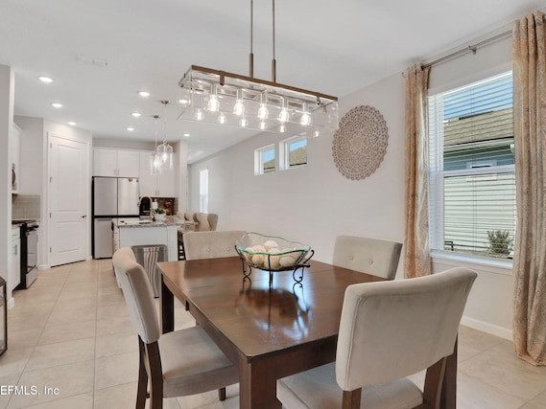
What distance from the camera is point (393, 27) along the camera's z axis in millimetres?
2511

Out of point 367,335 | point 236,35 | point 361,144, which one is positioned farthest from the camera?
point 361,144

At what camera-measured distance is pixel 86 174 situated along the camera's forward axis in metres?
5.76

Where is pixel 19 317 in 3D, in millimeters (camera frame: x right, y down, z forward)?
(-2534, 1131, 2856)

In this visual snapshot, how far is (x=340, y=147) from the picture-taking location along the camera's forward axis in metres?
4.03

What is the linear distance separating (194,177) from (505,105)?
879 cm

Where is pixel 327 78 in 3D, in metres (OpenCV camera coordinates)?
(0.63, -1.47, 3.49)

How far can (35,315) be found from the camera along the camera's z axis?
9.56ft

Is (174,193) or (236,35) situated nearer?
(236,35)

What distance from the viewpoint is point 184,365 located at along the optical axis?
4.07 feet

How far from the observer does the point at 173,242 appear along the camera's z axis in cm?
410

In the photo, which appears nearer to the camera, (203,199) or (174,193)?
(174,193)

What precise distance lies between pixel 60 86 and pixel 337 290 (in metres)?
4.14

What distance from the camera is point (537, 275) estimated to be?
225 cm

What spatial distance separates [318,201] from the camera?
14.8ft

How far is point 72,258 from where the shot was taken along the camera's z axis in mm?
5473

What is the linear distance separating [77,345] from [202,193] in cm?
726

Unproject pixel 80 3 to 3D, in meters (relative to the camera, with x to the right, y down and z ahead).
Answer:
(-1.42, -1.48, 2.12)

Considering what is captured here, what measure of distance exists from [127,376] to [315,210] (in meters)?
3.27

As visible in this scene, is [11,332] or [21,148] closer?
[11,332]

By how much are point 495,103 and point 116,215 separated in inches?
254

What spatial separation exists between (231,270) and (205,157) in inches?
297

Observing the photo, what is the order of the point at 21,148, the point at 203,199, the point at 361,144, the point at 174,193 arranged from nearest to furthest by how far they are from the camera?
the point at 361,144 < the point at 21,148 < the point at 174,193 < the point at 203,199
